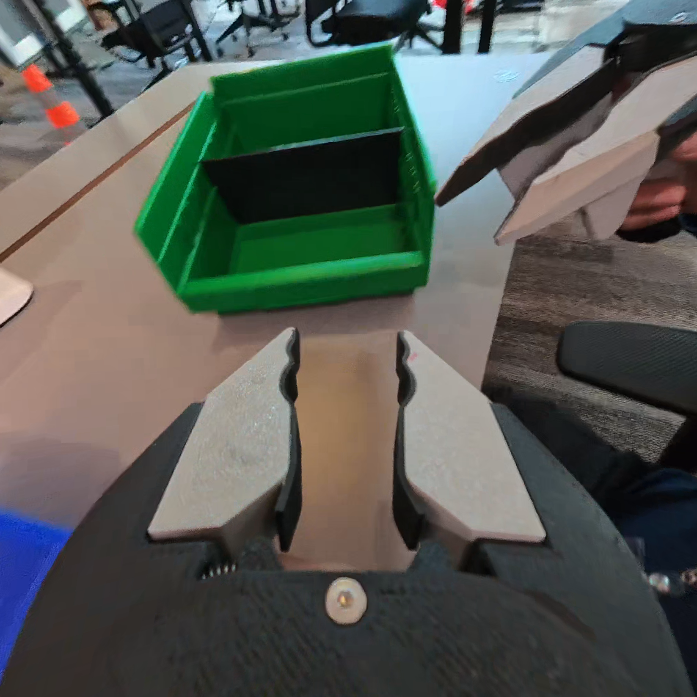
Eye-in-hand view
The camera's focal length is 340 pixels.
Where along the depth axis is the spot at pixel (27, 12), counting from the camera?
I'd say 66.2 cm.
what is distance of the spot at pixel (666, 456) to the camera
Around 40.8 cm.
how far is the spot at pixel (638, 217) from the spot at pixel (666, 456) in real life
It's about 36.0 cm.
What's the front-to-back distance from the spot at pixel (692, 115) to the spot at pixel (692, 307), relative to the camera?
Roughly 99.3 cm farther from the camera.
what depth is the spot at pixel (298, 148) at
The spot at pixel (298, 148) sits about 33.0 cm away.
